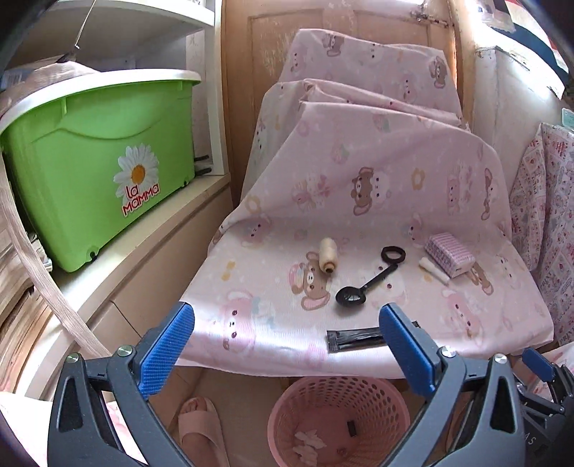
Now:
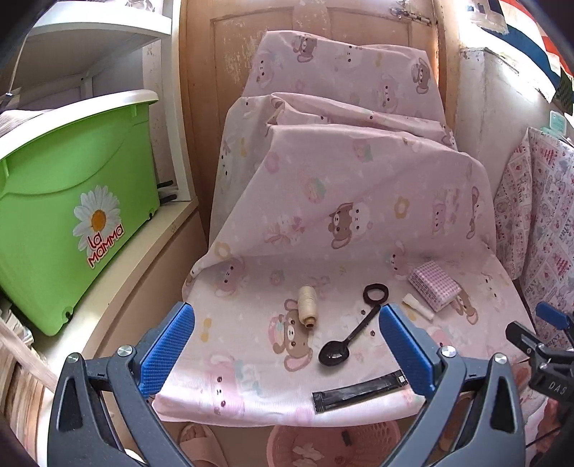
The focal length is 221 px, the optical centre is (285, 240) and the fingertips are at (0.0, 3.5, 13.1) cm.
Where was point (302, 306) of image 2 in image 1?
[323, 253]
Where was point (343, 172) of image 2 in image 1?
[364, 141]
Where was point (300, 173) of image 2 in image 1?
[326, 138]
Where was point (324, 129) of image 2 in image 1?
[349, 105]
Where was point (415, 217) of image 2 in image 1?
[430, 190]
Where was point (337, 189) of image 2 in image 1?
[359, 154]
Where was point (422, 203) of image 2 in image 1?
[437, 177]
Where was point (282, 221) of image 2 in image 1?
[309, 178]
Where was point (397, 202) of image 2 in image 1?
[414, 172]
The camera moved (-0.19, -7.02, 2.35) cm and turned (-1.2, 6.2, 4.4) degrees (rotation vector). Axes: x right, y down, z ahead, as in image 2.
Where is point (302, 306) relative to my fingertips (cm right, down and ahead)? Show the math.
Match in image 1: (323, 253)
Lens distortion: small
Corrected for the turn = (323, 253) rotated by (1.2, -6.2, -4.4) degrees = (299, 246)
Disparity in y = 246 - 306 = -60 px
Pixels from centre = 246 - 240 = 6 px
Depth = (focal length * move down - pixels from centre * move ahead) / disparity = (221 * (-7.02) - 6 * 2.35) / (-60) = (-1551.42 - 14.1) / (-60) = -1565.52 / (-60) = 26.1 cm
Right of the camera: about 2.0 cm
Down from the camera: about 8.1 cm
Offset = (right, down, depth) - fingertips = (2.0, 8.1, 26.1) - (0.0, 3.5, 13.1) = (2.0, 4.6, 13.0) cm
Between the fingers? no
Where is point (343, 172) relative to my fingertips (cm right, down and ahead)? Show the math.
Match in image 1: (364, 141)
Lens distortion: too large to triangulate
Depth by eye: about 25.8 cm
Right of the camera: about 7.1 cm
Down from the camera: about -8.3 cm
Offset = (right, down, depth) - fingertips = (7.1, -8.3, 25.8) - (0.0, 3.5, 13.1) = (7.1, -11.8, 12.7) cm
Between the fingers? no
